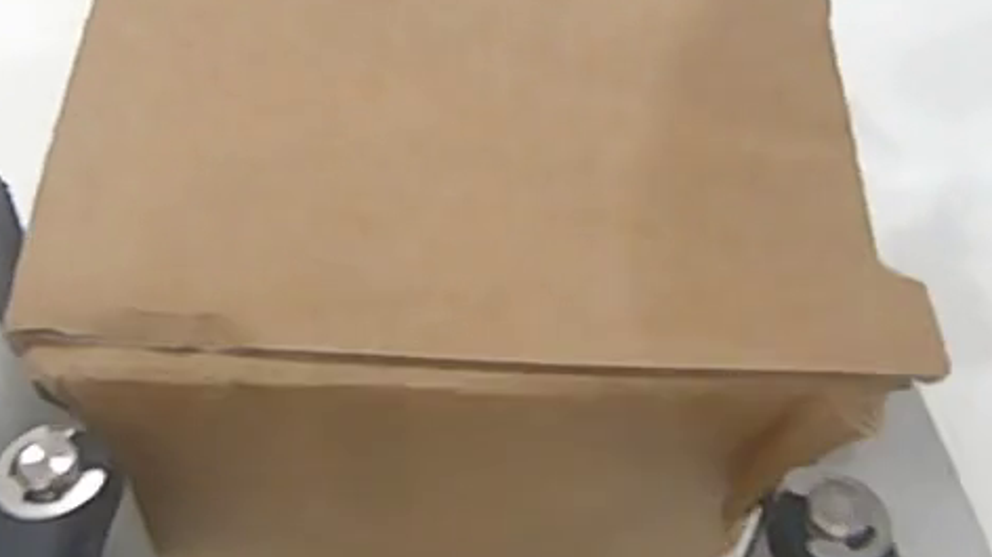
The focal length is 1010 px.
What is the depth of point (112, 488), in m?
0.086
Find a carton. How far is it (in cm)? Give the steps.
Pixel: (467, 118)
Edge pixels: (44, 165), (872, 229)
Size in pixels = √((872 - 44)² + (229 - 165)²) = 830 px
Actual size ≈ 7.8 cm
Distance = focal length · actual size / size in pixels = 1010 · 7.8 / 830 = 9.5 cm
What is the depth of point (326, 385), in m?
0.086
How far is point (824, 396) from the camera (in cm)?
9.2
